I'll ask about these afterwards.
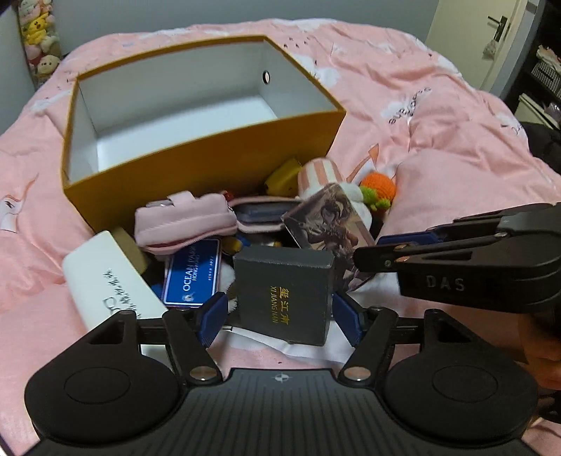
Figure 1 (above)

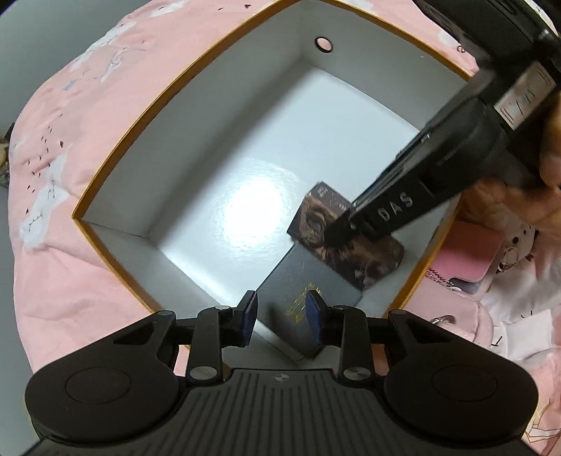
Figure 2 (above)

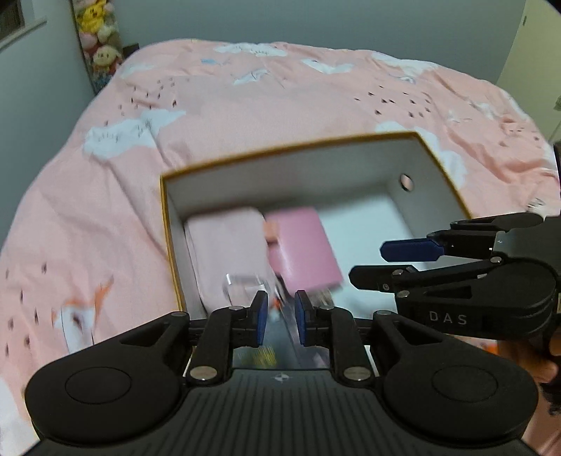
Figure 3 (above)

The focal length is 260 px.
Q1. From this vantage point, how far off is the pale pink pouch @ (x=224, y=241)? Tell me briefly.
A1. Estimated at 26.0 cm.

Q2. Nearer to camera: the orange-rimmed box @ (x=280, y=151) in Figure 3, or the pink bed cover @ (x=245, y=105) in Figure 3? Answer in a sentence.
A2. The orange-rimmed box is nearer the lens.

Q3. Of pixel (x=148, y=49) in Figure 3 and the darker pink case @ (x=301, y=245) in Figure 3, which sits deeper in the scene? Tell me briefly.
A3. Farther: pixel (x=148, y=49) in Figure 3

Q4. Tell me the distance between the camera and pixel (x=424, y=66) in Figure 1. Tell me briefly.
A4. 50.2 cm.

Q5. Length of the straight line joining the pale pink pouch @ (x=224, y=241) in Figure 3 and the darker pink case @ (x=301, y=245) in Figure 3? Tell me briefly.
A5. Close to 8.7 cm.

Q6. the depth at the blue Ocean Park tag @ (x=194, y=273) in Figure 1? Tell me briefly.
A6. Close to 17.9 cm.

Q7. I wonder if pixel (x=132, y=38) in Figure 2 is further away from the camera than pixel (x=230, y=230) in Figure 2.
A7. Yes.

